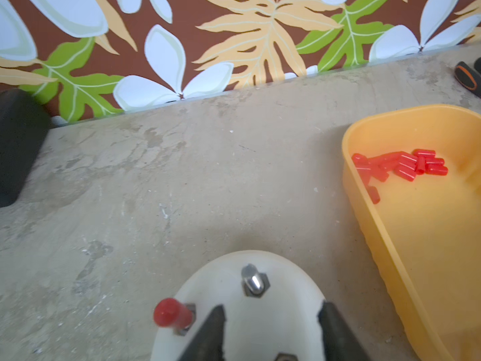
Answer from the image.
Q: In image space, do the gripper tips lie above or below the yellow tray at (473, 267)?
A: below
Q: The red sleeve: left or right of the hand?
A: left
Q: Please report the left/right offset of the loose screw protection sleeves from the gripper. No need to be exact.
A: right: 16 cm
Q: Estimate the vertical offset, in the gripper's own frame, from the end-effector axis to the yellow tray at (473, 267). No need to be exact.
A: down: 7 cm
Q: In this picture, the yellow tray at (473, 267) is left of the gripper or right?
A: right
